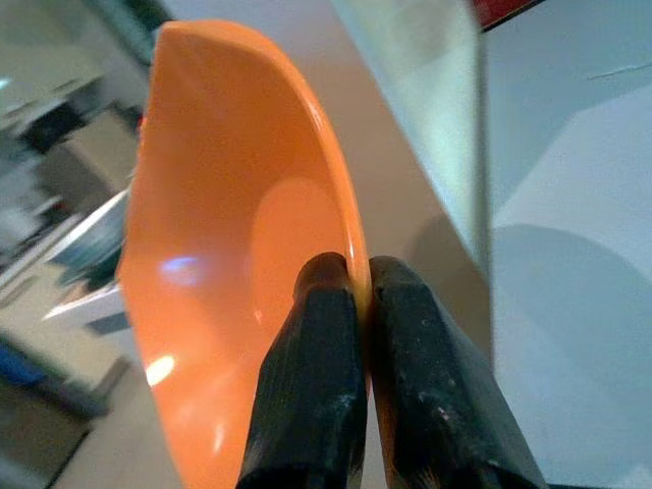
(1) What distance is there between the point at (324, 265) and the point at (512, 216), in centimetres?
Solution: 26.2 cm.
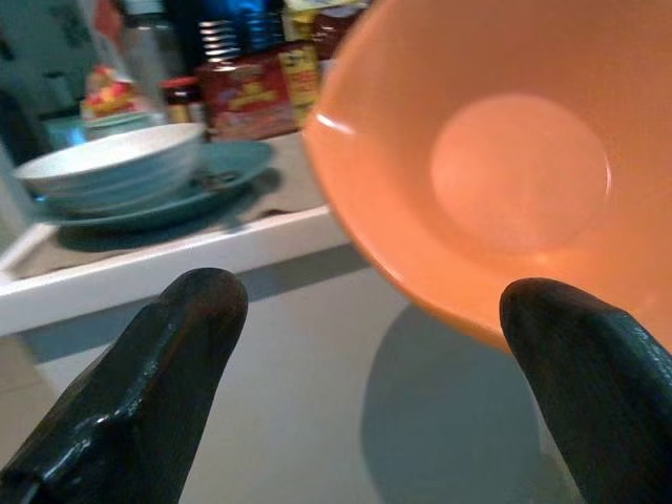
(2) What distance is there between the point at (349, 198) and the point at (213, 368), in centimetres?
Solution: 11.3 cm.
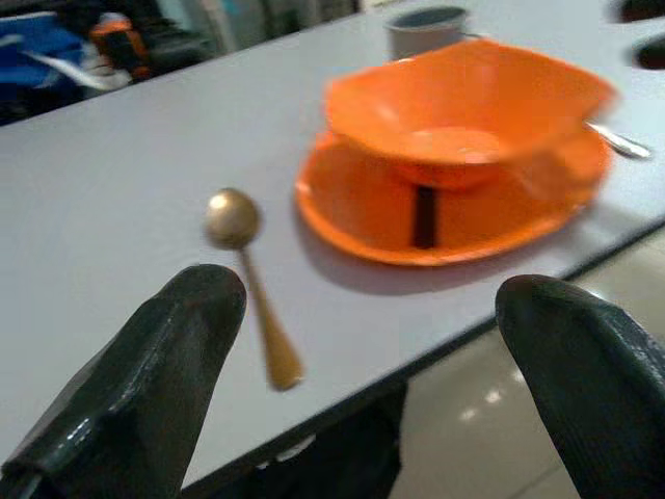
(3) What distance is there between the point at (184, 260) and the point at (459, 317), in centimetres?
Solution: 19.5 cm.
